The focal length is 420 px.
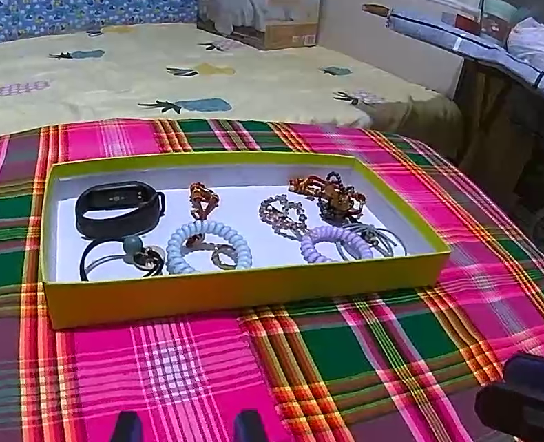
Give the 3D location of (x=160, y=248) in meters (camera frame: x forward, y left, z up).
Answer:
(0.275, 0.074, -0.018)

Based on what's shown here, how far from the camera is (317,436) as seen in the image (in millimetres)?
190

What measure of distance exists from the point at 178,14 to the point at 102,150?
1.43m

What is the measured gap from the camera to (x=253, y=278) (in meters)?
0.24

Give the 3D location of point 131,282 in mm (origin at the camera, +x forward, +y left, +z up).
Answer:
(208, 72, -31)

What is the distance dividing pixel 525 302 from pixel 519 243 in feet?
0.39

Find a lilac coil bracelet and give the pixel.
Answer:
[335, 244]

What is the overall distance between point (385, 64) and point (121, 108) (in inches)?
43.62

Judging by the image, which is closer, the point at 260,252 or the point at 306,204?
the point at 260,252

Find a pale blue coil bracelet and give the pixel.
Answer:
(209, 255)

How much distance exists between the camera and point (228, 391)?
201 millimetres

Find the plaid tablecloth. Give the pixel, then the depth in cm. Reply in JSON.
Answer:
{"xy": [185, 371], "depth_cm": 20.5}

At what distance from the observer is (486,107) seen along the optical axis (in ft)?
3.26

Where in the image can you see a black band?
(118, 207)

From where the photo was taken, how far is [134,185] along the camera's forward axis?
0.32m

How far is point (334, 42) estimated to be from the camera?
5.278ft

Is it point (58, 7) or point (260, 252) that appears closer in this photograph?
point (260, 252)

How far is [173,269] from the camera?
10.04 inches

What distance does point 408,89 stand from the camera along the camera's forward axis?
1.29m

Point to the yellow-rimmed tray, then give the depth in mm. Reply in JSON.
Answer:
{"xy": [240, 299], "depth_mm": 245}

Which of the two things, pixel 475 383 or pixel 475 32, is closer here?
pixel 475 383

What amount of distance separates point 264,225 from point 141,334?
0.473ft
